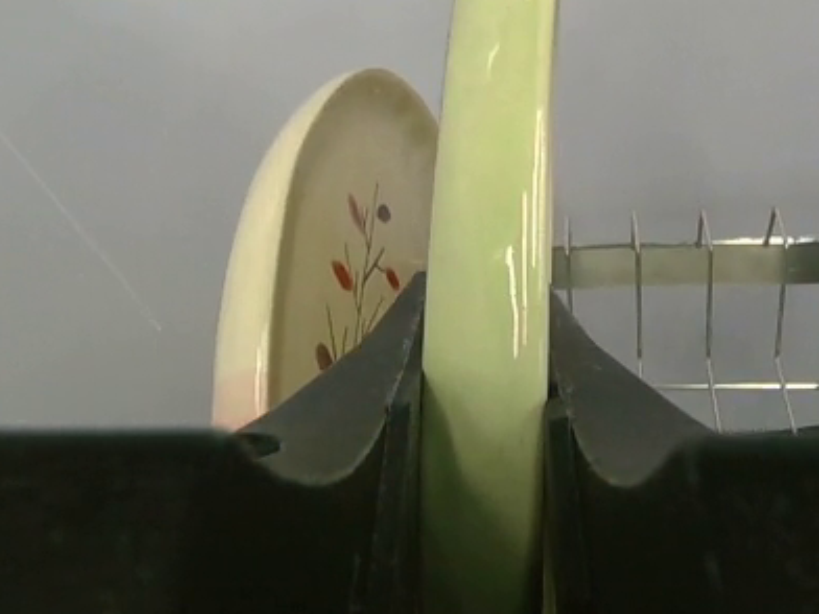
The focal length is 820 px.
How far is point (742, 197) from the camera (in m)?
0.520
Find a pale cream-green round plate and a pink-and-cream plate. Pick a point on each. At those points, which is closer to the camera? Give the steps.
Pale cream-green round plate: at (500, 103), depth: about 10.3 cm
Pink-and-cream plate: at (333, 245), depth: about 21.2 cm
Comparison: 10.3 < 21.2
Closer to the camera: pale cream-green round plate
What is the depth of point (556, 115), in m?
0.470
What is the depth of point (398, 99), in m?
0.272
